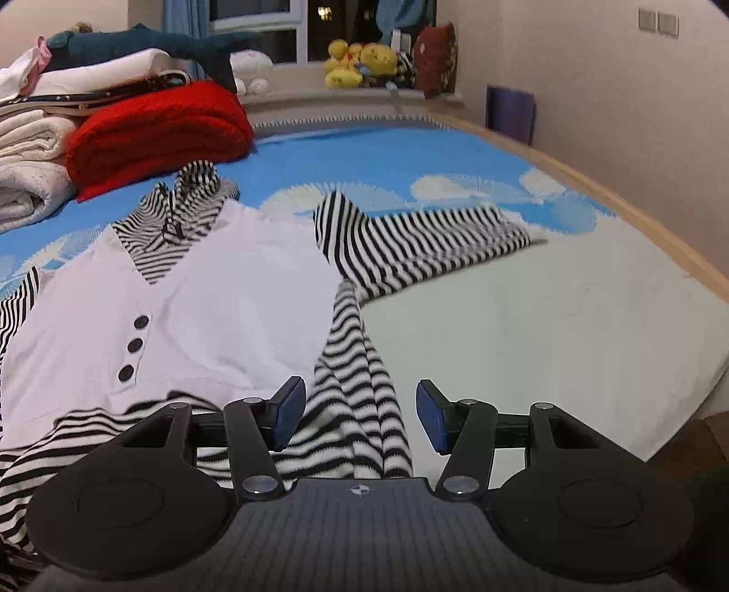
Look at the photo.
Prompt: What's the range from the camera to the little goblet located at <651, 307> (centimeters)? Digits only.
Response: no little goblet visible

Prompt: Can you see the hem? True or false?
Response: true

